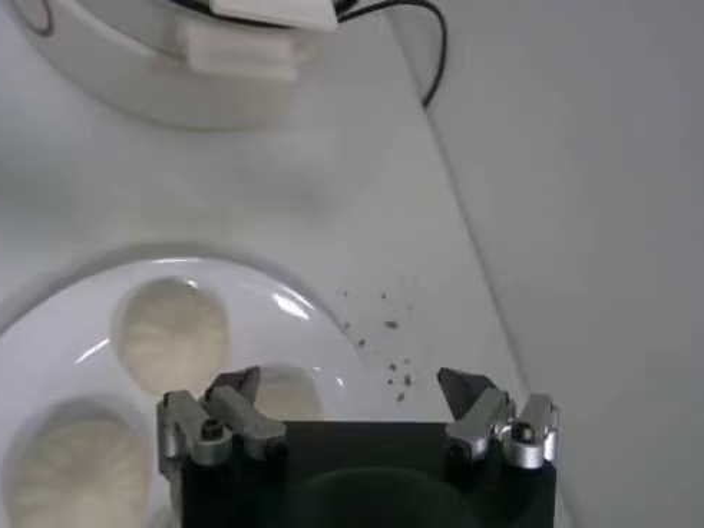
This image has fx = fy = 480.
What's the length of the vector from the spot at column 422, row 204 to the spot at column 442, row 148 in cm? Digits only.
9.5
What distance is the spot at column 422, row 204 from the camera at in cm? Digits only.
54.4
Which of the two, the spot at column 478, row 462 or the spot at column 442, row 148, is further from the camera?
spot at column 442, row 148
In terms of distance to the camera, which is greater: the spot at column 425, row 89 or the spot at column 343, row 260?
spot at column 425, row 89
